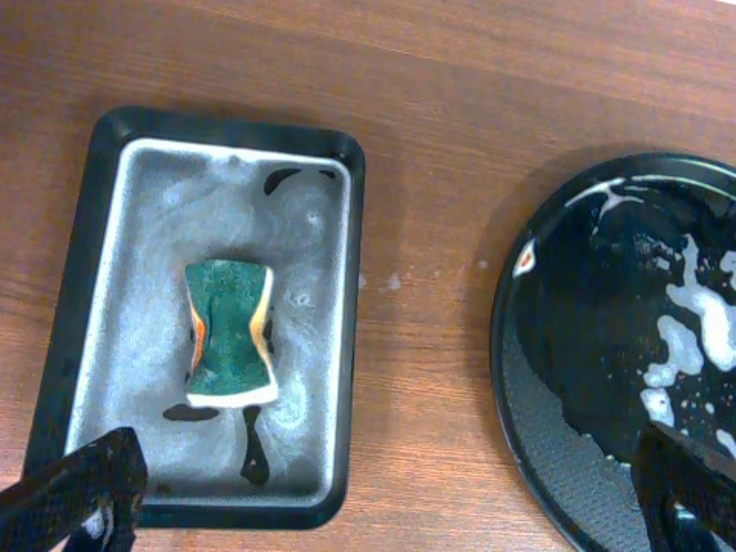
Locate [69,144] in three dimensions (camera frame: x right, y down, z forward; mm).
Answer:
(-224, -99, 383)

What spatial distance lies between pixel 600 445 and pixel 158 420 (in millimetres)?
324

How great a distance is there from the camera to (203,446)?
341 mm

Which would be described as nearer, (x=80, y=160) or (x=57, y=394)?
(x=57, y=394)

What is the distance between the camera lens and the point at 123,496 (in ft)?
0.297

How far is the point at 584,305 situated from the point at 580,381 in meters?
0.062

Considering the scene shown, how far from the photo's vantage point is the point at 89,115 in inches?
15.37

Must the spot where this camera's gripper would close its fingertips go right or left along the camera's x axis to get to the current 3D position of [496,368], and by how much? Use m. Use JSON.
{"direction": "right", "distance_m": 0.094}

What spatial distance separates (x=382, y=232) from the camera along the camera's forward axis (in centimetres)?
39.8

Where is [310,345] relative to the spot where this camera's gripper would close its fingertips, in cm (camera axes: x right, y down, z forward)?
(-4.5, 1.7, 26.9)

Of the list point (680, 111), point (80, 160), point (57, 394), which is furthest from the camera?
point (680, 111)

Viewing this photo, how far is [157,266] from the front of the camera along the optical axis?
0.366 m

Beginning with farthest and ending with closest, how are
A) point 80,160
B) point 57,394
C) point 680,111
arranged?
point 680,111, point 80,160, point 57,394

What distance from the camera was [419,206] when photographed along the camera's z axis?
16.04 inches

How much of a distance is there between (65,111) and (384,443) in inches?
13.68

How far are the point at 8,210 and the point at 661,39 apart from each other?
59.9cm

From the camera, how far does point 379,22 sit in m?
0.446

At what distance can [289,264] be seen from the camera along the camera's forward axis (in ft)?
1.234

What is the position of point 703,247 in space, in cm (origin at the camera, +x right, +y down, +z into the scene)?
(30.0, -2.5, 42.8)

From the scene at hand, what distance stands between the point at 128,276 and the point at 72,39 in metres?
0.204

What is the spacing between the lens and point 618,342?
39.7 centimetres

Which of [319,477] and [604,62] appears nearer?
[319,477]

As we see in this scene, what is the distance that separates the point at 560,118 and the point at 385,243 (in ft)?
0.678

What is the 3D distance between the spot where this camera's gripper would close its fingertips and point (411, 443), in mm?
281

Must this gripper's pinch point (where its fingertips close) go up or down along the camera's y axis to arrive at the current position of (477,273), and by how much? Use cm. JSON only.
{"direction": "up", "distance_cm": 3.6}

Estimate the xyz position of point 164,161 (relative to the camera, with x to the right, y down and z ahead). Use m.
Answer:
(-0.153, -0.087, 0.384)
